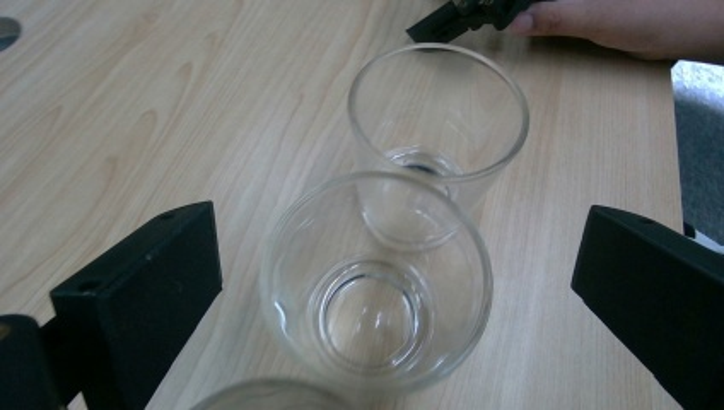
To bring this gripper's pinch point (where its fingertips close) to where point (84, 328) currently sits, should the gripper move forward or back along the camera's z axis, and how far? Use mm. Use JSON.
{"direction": "back", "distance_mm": 58}

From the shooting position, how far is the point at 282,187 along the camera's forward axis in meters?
0.23

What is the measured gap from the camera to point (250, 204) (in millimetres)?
224

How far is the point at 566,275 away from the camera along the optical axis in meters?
0.20

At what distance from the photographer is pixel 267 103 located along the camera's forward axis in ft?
0.86

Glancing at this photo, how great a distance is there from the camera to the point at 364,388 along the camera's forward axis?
176 millimetres

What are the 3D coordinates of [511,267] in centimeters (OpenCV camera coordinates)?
(8.3, 3.5, 20.6)

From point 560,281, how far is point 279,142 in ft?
0.62

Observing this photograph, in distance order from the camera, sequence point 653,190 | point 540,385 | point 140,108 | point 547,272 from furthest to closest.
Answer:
point 140,108 → point 653,190 → point 547,272 → point 540,385

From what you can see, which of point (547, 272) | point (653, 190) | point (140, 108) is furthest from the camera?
point (140, 108)

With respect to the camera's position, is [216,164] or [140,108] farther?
[140,108]

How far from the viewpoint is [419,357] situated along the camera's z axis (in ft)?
0.60

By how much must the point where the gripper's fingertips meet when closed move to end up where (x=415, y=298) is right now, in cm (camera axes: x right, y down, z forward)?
(1.9, 4.1, 8.2)

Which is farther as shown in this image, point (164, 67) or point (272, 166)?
point (164, 67)

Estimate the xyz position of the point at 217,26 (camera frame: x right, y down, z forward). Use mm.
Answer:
(-118, -146, 300)

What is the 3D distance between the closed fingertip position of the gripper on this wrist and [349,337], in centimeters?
9.6

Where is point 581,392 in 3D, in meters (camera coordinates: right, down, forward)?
(0.106, 0.090, 0.177)

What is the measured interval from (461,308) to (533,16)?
0.20m

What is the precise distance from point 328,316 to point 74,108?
0.765ft

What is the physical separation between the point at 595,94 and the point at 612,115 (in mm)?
20

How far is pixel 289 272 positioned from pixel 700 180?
118.3 cm

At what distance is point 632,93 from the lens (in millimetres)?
268

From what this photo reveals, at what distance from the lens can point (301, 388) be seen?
176 millimetres

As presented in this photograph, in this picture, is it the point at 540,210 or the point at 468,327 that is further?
the point at 540,210

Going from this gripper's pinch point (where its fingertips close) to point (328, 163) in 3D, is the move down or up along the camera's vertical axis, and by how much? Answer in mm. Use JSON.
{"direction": "up", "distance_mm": 35}

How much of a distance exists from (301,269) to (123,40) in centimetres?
24.4

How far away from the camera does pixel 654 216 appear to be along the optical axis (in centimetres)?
22.2
